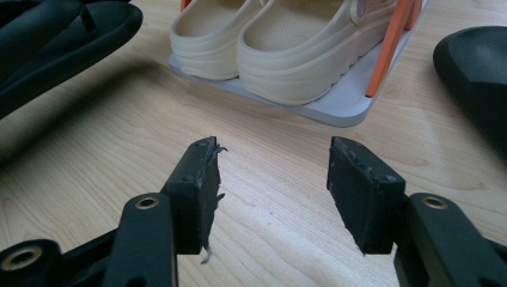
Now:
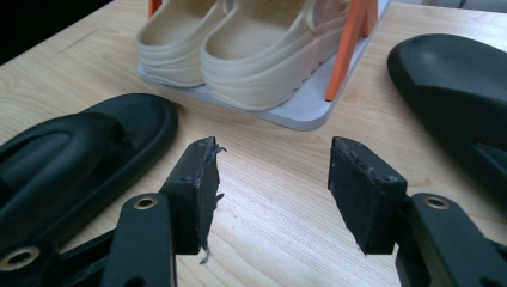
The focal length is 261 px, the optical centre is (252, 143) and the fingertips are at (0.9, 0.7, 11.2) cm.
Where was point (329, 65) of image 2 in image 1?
[369, 59]
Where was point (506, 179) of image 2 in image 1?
out of view
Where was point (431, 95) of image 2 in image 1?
[487, 91]
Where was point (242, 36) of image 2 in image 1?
[278, 28]
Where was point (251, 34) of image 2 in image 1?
[287, 25]
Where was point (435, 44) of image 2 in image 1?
[489, 37]
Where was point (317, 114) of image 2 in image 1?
[356, 110]
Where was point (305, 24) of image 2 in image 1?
[348, 15]
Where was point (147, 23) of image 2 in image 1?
[181, 14]
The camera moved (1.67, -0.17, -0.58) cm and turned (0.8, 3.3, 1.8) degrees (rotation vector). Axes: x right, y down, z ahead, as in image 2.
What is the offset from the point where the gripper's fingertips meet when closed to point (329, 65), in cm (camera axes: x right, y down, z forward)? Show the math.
Same point in image 1: (369, 59)
Lens distortion: small
With the camera's turn undone = (369, 59) rotated by (-0.8, -3.3, -1.8) degrees = (348, 62)
Shift in x = 348 − 329 = 19 px
Pixels from centre = 348 − 252 = 96 px
Depth = (focal length × move right − pixels from centre × move ahead) / shift = (261 × 1.67 − 96 × (-0.58)) / 19 = (435.87 − (-55.68)) / 19 = 491.55 / 19 = 25.9 cm
Right of the camera = (x − centre x) × depth / focal length = (329 − 252) × 25.9 / 261 = 7.6 cm
Down from the camera = (y − centre y) × depth / focal length = (65 − 143) × 25.9 / 261 = -7.7 cm
From the fingertips = (right, down, depth) − fingertips = (7.6, -7.7, 25.9) − (0.9, 0.7, 11.2) = (6.7, -8.4, 14.7) cm
Between the fingers? no
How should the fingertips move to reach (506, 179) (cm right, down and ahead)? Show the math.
Same point in image 1: out of view, so can't triangulate
Depth by eye ≈ 15.1 cm
Right of the camera = (x − centre x) × depth / focal length = (506 − 252) × 15.1 / 261 = 14.7 cm
Down from the camera = (y − centre y) × depth / focal length = (179 − 143) × 15.1 / 261 = 2.1 cm
From the fingertips = (right, down, depth) − fingertips = (14.7, 2.1, 15.1) − (0.9, 0.7, 11.2) = (13.8, 1.4, 3.9) cm
Between the fingers? no
